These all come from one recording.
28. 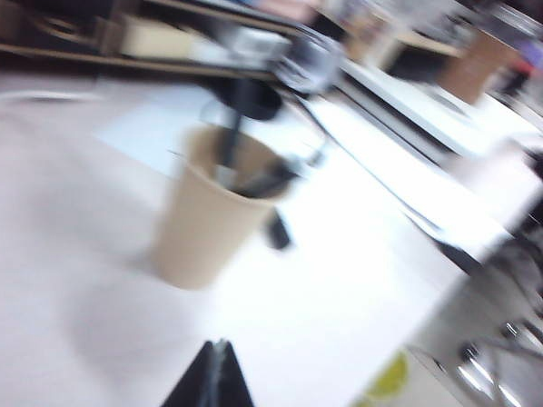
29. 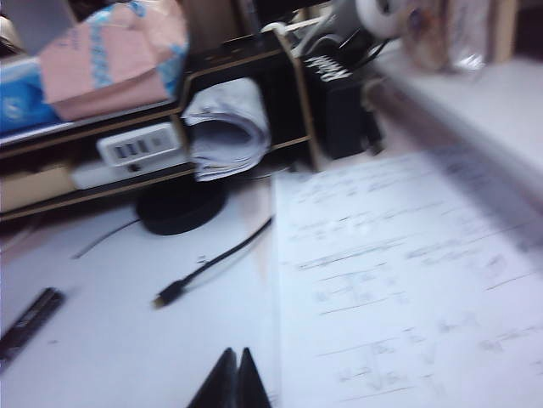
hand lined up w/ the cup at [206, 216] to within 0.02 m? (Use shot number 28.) No.
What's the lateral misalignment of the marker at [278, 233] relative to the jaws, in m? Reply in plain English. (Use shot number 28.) About 0.023 m to the right, I think.
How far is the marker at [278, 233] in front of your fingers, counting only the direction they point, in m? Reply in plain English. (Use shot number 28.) It's 0.227 m.
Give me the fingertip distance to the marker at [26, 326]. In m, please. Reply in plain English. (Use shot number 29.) Distance is 0.293 m.
